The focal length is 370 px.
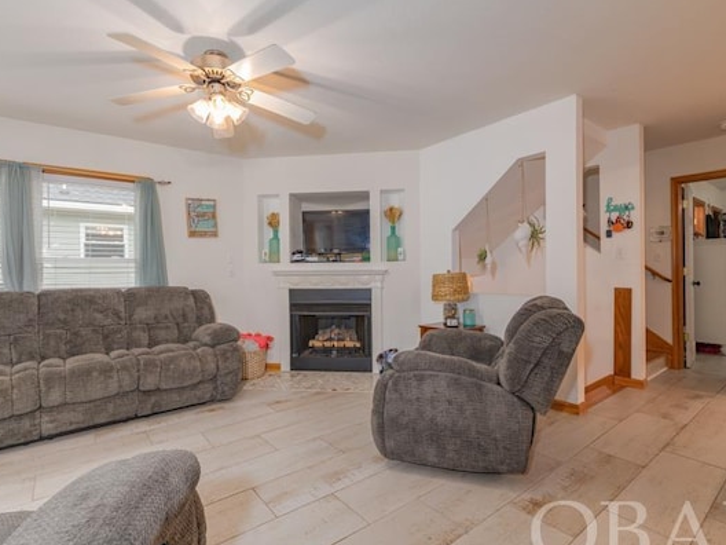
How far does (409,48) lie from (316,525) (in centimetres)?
249

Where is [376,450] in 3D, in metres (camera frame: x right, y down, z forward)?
(0.08, 1.10, 2.28)

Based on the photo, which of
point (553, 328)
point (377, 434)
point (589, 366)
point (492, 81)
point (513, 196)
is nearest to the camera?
point (553, 328)

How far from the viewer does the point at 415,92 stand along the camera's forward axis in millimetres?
2701

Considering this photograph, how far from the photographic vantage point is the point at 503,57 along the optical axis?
2274 millimetres

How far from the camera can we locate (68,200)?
3.28m

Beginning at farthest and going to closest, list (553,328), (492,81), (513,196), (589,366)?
(513,196), (589,366), (492,81), (553,328)

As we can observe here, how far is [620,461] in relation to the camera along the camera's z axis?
214 centimetres

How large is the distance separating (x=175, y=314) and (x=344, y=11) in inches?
110

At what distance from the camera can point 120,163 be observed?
137 inches

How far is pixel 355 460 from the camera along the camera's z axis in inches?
85.2

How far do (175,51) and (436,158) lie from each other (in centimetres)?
257

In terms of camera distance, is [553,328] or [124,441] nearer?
[553,328]

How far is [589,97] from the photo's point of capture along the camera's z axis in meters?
2.87

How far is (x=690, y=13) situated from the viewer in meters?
1.92

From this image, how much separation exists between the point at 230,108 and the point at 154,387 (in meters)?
2.07

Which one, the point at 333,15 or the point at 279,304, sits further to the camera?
the point at 279,304

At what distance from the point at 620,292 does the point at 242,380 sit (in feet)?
12.4

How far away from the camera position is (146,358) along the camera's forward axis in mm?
2768

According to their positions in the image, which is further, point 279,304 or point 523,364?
point 279,304

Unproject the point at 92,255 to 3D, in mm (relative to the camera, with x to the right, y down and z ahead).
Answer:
(-2506, -157, 3380)

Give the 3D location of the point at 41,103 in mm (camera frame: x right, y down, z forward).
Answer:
(-2409, -1260, 2739)

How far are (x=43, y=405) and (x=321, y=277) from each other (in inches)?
98.6
